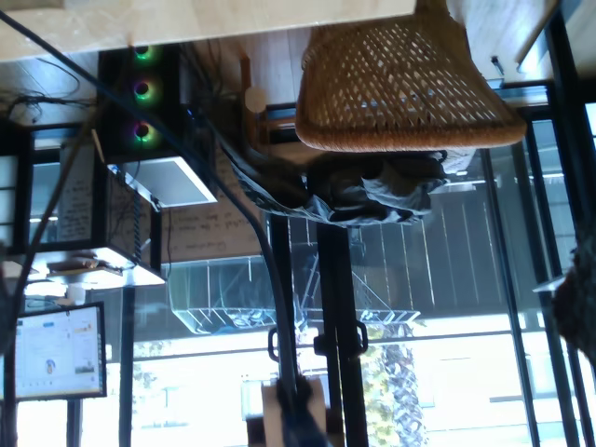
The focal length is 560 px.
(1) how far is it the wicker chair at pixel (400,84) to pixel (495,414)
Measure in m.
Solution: ~2.08 m
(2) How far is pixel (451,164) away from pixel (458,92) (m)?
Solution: ~0.93 m
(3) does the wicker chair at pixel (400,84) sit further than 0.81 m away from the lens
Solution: yes
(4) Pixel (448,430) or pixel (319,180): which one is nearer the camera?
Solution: pixel (319,180)
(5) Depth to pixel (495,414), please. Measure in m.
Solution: ~2.75 m
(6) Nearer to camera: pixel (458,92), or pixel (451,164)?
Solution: pixel (458,92)
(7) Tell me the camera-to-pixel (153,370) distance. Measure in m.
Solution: ~2.84 m
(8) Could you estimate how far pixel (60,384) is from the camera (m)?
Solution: ~1.98 m
